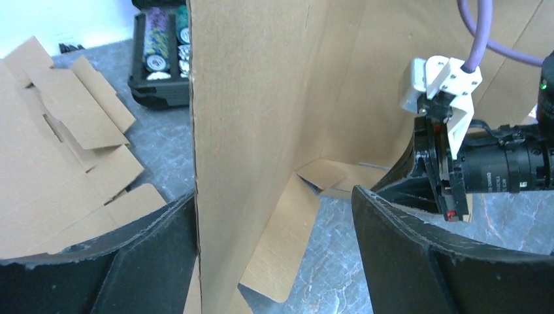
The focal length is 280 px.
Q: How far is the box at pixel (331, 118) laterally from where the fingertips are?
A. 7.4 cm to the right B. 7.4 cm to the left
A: A. 7.4 cm to the right
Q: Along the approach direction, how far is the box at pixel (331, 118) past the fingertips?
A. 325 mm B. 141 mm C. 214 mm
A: C. 214 mm
